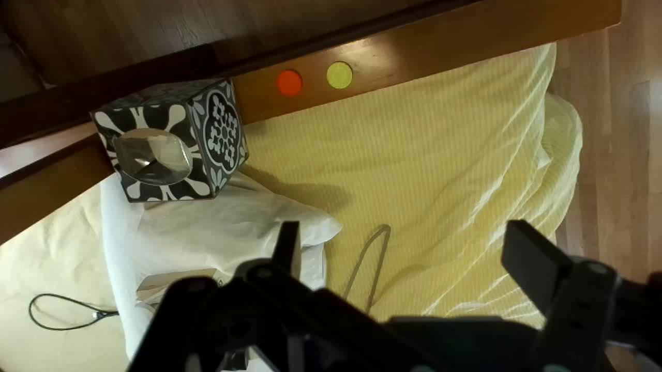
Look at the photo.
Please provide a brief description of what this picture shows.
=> A black gripper is positioned above a yellow fabric surface bordered by a wooden rail, with a black-and-white patterned box, two coloured discs and some white fabric nearby.
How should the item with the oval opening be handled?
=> It should be held gently by its outer sides so that it is not crushed.
What is the distance between the camera and the red disc at x=289, y=82, in millimetres? Just the number.
=> 520
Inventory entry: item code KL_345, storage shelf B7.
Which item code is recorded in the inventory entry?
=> The recorded item code is KL_345.
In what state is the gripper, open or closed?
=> It is open.
